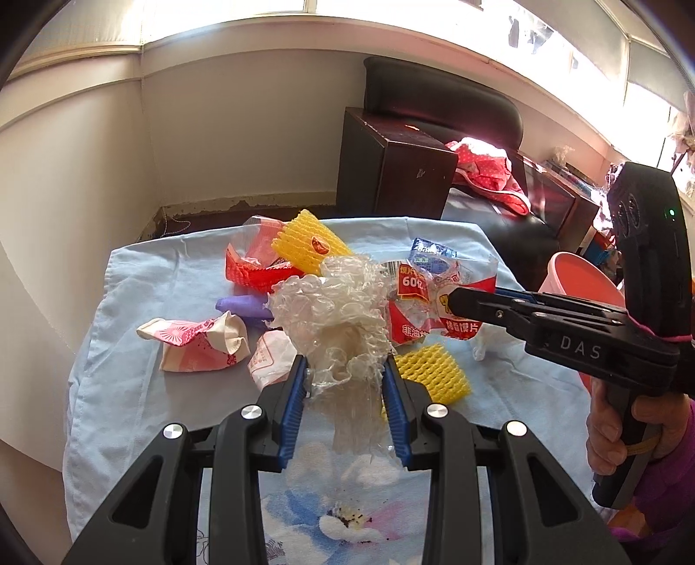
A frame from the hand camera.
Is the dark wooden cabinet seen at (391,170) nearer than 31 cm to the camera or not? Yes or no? no
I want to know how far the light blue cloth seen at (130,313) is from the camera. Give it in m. 0.210 m
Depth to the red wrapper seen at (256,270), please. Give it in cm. 22.7 cm
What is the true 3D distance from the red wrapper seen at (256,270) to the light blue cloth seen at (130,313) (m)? 0.148 m
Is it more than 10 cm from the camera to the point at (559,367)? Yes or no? yes
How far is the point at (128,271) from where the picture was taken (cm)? 22.9 cm
